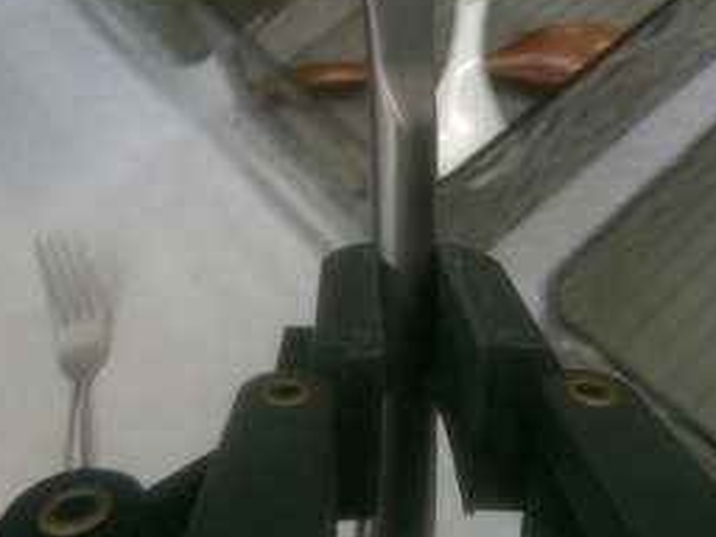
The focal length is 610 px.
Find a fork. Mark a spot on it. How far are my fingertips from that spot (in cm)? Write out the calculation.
Where the fingertips would meet: at (399, 287), depth ~ 11.2 cm
Fork: at (82, 328), depth ~ 26.3 cm
Ahead = object depth - fingertip depth = 26.3 - 11.2 = 15.1 cm
Right of the fingertips ~ -12.5 cm
Down from the fingertips ~ 2.7 cm
Total distance = sqrt(ahead**2 + right**2 + down**2) = sqrt(15.1**2 + (-12.5)**2 + 2.7**2) = 19.8 cm
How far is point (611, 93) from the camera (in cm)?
22.2
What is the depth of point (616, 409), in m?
0.061
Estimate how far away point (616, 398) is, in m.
0.063
